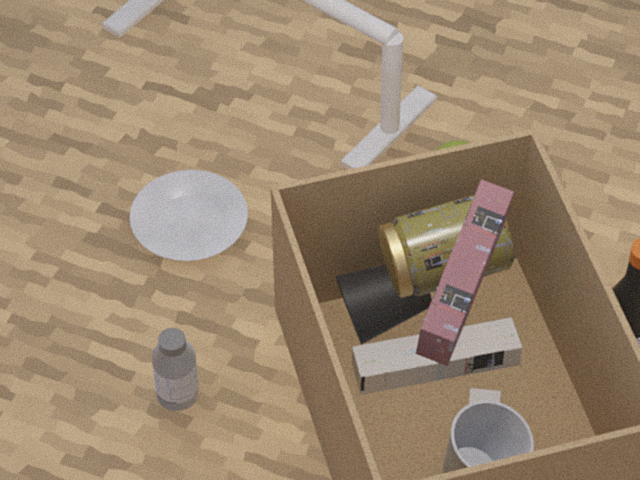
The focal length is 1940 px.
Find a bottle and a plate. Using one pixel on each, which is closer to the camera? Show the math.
Bottle: at (175, 371), depth ≈ 210.4 cm
Plate: at (188, 215), depth ≈ 233.3 cm
Depths: 210.4 < 233.3
Closer: bottle
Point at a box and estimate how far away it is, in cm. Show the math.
Location: (412, 369)
Edge pixels: (354, 371), (519, 340)
Span in the image = √((519 − 354)² + (371 − 340)²) = 168 px
Physical span ≈ 18.9 cm
Depth = focal length × physical span / span in the image = 1940 × 18.9 / 168 = 218.2 cm
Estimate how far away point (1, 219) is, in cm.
233.6
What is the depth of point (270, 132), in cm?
242.3
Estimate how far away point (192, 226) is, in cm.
232.3
